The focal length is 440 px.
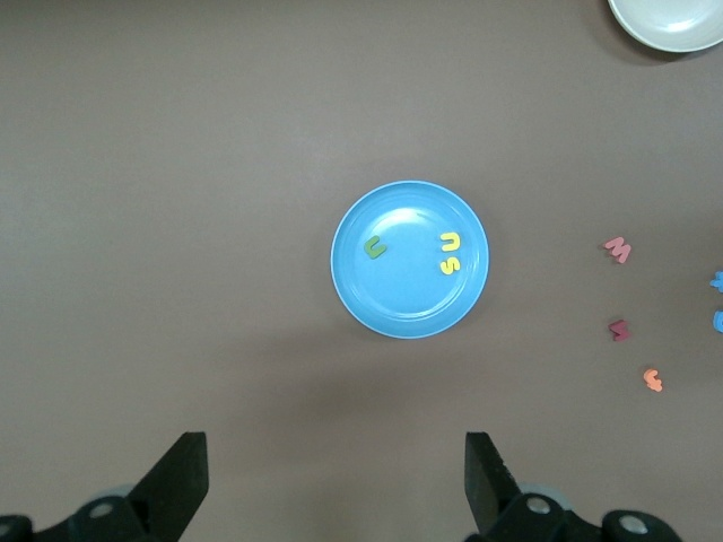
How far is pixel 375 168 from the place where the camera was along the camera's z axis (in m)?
0.554

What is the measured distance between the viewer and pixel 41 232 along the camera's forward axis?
0.553m

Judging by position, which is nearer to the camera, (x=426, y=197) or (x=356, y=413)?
(x=426, y=197)

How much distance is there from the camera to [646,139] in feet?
1.826

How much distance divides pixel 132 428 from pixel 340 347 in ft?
0.992

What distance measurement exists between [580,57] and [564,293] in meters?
0.299

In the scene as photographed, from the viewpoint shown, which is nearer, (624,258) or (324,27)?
(324,27)

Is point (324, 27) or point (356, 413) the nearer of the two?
point (324, 27)

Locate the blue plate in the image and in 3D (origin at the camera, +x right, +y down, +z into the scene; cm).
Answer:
(395, 306), at (4.0, 4.0, 56.9)

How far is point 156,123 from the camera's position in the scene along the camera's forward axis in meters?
0.540

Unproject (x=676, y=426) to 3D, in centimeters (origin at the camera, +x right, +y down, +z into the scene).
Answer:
(43.3, 20.9, 60.4)

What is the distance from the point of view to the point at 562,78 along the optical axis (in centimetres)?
54.5

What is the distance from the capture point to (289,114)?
543 millimetres

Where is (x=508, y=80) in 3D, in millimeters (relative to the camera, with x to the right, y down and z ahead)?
(180, -245, 544)

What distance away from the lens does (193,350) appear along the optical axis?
0.575 m

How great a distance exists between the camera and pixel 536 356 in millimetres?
588

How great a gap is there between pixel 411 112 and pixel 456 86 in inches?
2.55

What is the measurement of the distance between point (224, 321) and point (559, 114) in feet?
1.659
